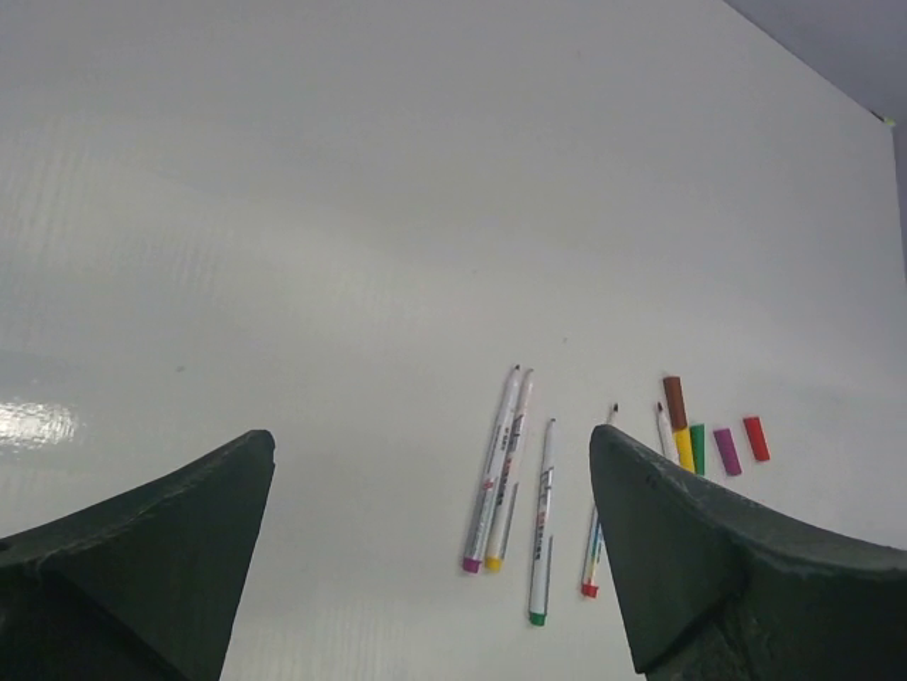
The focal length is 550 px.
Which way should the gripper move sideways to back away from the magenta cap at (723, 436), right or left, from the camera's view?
left

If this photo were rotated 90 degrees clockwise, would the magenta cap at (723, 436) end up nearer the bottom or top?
bottom

